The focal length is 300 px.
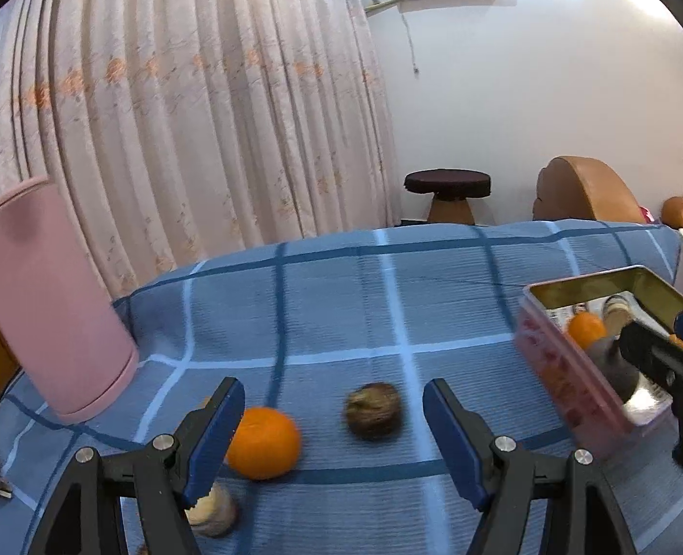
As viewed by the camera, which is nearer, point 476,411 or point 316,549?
point 316,549

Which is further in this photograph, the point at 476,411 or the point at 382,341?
the point at 382,341

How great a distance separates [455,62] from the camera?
175.5 centimetres

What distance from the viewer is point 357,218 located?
201.1 cm

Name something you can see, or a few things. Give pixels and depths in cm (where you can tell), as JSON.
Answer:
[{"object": "pink cylinder", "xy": [46, 305]}, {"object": "stool", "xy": [448, 196], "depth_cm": 187.7}, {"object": "brown round fruit", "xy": [374, 416], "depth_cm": 16.0}, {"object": "pale cut fruit", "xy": [213, 513], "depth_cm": 10.2}]

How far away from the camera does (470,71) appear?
5.705 ft

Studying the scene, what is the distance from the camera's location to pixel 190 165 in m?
0.944

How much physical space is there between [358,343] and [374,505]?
136 millimetres

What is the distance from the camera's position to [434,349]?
8.88 inches

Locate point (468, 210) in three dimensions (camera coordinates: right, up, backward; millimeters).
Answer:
(902, 491, -1954)

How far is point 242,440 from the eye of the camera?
13.8 cm

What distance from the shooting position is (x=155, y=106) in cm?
74.0

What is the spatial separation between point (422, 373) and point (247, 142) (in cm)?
124.2

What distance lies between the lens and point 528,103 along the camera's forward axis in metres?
1.644

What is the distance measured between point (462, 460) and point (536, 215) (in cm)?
221.5

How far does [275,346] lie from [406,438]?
0.140 m

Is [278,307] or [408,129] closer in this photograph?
[278,307]

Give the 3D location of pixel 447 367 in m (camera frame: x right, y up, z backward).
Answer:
(0.080, -0.066, -0.206)
